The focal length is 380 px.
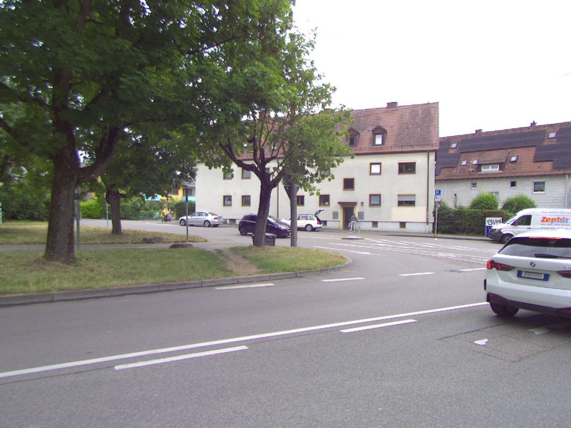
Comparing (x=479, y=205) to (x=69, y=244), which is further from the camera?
(x=479, y=205)

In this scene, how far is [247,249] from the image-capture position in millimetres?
13707

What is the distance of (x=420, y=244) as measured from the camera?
71.6 ft

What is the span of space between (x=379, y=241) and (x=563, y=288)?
18.0m

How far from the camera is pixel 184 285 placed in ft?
27.3

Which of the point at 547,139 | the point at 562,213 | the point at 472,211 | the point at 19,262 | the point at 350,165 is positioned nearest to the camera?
the point at 19,262

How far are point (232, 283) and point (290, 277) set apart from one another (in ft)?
5.69

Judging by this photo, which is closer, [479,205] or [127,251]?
[127,251]

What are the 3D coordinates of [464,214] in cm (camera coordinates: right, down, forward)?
(1515, 11, 3306)

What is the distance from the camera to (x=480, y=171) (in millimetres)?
44288

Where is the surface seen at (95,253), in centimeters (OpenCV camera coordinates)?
(-562, 113, 1099)

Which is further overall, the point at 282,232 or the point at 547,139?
the point at 547,139

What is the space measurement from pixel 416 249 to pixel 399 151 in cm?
1806

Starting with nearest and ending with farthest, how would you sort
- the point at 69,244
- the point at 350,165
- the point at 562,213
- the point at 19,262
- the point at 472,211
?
the point at 19,262
the point at 69,244
the point at 562,213
the point at 472,211
the point at 350,165

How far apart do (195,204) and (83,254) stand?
3144 cm

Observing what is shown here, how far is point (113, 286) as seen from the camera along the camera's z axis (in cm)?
756

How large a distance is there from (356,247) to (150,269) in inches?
464

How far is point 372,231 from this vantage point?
3141 cm

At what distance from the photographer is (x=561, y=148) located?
4071cm

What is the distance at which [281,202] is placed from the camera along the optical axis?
38.7 m

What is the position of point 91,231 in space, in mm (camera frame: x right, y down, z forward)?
(-10398, 907, 19940)

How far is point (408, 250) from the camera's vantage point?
59.4 feet

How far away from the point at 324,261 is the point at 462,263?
5595mm
